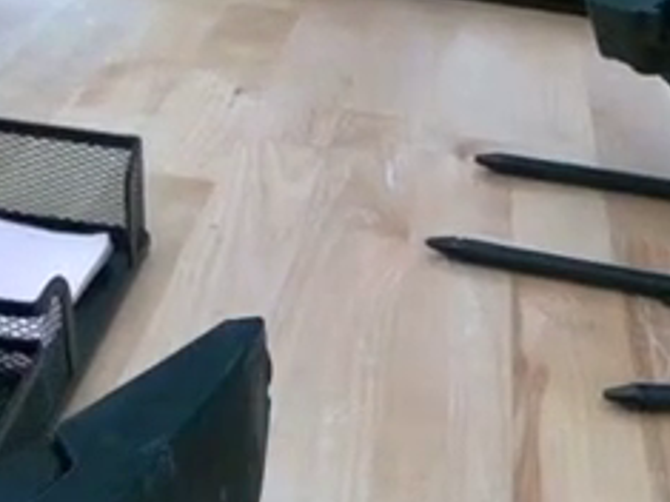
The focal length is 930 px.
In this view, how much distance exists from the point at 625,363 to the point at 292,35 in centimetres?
31.4

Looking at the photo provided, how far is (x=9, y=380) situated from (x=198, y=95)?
0.23 meters

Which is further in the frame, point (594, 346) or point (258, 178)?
point (258, 178)

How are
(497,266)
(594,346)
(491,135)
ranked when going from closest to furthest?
1. (594,346)
2. (497,266)
3. (491,135)

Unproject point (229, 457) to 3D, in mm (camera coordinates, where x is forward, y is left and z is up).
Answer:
(92, 10, -20)

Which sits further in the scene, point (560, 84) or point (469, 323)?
point (560, 84)

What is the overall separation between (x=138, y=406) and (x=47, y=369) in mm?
225

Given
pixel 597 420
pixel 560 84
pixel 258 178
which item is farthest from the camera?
pixel 560 84

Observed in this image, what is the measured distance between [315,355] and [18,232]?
131 millimetres

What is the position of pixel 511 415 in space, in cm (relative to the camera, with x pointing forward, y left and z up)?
(33.0, -6.4, -5.8)

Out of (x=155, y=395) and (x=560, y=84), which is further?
(x=560, y=84)

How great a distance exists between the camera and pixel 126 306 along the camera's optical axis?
364 mm

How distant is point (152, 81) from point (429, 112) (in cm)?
15.3

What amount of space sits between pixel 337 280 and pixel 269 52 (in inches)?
8.45

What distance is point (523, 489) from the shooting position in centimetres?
30.5

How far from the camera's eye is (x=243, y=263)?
1.280 ft

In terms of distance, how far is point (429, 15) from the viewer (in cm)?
61.6

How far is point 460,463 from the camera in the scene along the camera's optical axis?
0.31 m

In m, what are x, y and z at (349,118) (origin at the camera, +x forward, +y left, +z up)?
(0.494, -0.009, 0.072)

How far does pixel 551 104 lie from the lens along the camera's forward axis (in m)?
0.53

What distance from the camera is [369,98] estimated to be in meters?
0.51

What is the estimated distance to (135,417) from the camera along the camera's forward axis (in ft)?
0.27

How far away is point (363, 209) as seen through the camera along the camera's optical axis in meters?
0.43
